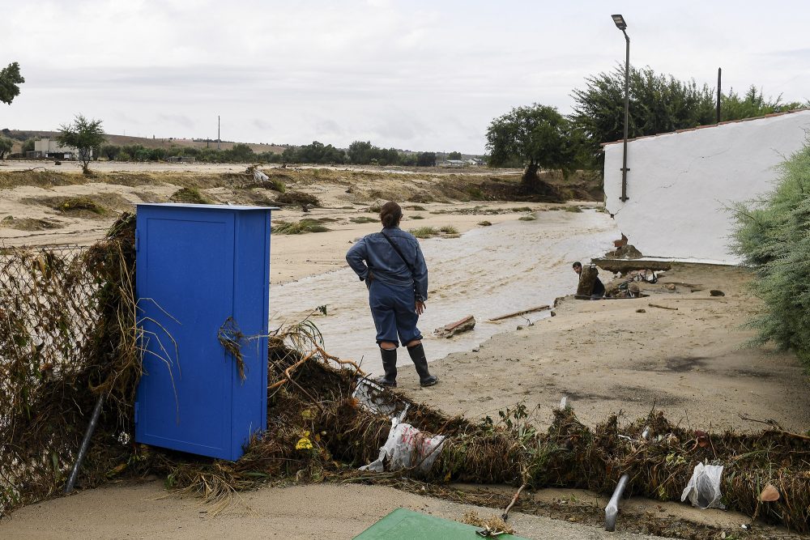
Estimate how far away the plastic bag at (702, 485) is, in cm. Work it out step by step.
Opposite edges: (703, 462), (703, 508)
True size ~ 28.0 cm
Size in pixels = 508 - 462 = 46 px
Focal length ~ 820 px
Distance from the camera = focal length * true size / size in pixels = 820 * 28.0 / 46 = 499.1 cm
